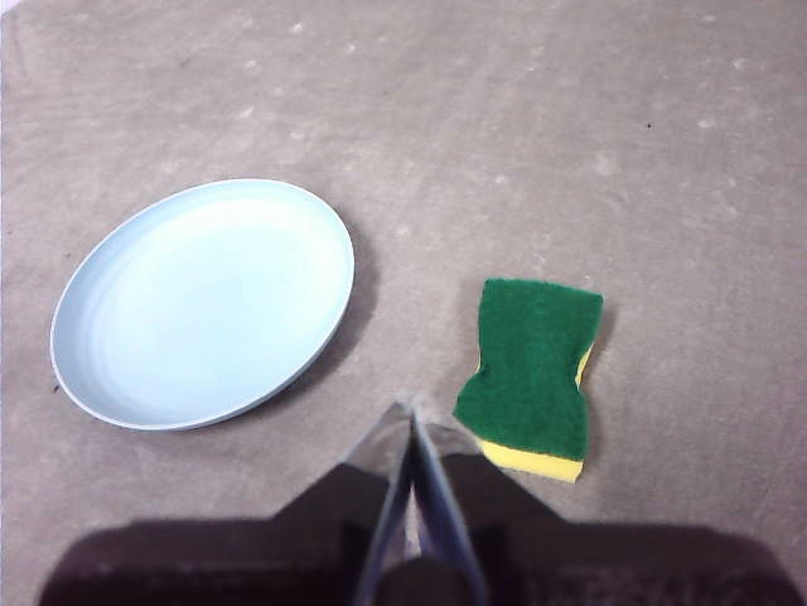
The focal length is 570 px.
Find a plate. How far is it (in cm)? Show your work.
Pixel: (199, 308)
Edges: (58, 378), (347, 233)
Size in pixels = √((347 − 58)² + (378 − 233)²) = 323 px
Real size ≈ 20.1 cm
Depth = focal length × real size ÷ size in pixels = 570 × 20.1 ÷ 323 = 35.5 cm
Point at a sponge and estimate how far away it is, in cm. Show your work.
Pixel: (522, 403)
Edges: (512, 466), (554, 284)
Size in pixels = √((554 − 512)² + (466 − 284)²) = 187 px
Real size ≈ 10.3 cm
Depth = focal length × real size ÷ size in pixels = 570 × 10.3 ÷ 187 = 31.4 cm
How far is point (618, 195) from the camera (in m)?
0.405
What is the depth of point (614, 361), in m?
0.330
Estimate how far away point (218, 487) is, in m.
0.320
